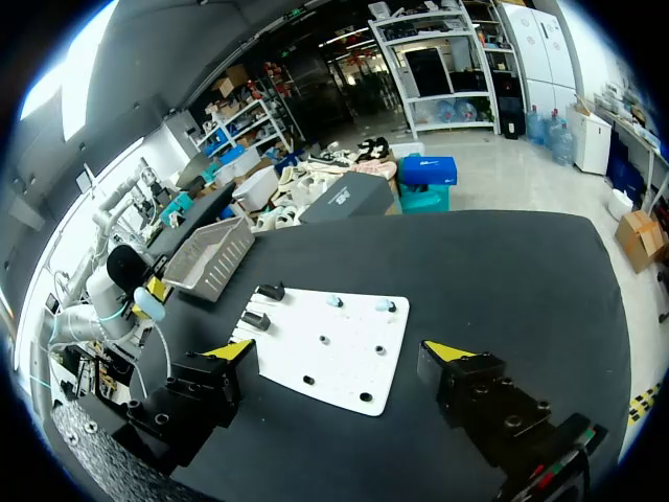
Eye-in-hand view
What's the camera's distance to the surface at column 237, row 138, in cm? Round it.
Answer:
337 cm
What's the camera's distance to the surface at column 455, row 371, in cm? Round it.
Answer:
6 cm
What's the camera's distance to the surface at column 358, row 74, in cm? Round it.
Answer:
278 cm
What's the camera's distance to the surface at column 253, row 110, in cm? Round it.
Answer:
288 cm
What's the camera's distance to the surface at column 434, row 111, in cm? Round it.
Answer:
224 cm
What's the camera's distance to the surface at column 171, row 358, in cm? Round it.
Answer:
41 cm
